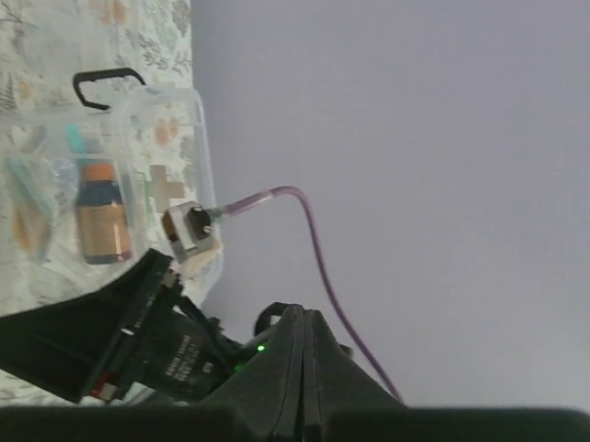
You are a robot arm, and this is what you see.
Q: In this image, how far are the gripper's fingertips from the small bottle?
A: Around 377mm
